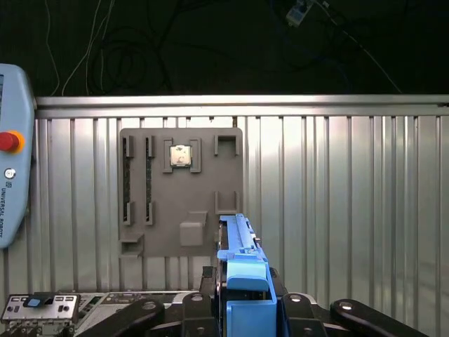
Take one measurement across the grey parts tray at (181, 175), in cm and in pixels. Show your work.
Physical size ~ 21.5 cm
Edges: (180, 128), (180, 255)
Apparent size = 255 - 128 = 127 px
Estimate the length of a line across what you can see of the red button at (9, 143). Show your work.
Physical size ~ 2.8 cm
Edges: (9, 133), (9, 151)
Apparent size = 151 - 133 = 18 px
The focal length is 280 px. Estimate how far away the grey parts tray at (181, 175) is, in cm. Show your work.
Distance from the camera = focal length * physical size / apparent size = 280 * 21.5 / 127 = 47.4 cm
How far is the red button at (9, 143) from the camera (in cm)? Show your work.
Distance from the camera = focal length * physical size / apparent size = 280 * 2.8 / 18 = 43.6 cm
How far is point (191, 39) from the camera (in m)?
1.308
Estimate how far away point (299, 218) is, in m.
0.484
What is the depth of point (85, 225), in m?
0.478
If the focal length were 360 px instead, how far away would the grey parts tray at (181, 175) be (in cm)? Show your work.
Distance from the camera = focal length * physical size / apparent size = 360 * 21.5 / 127 = 60.9 cm
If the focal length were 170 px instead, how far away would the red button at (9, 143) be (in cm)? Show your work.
Distance from the camera = focal length * physical size / apparent size = 170 * 2.8 / 18 = 26.4 cm
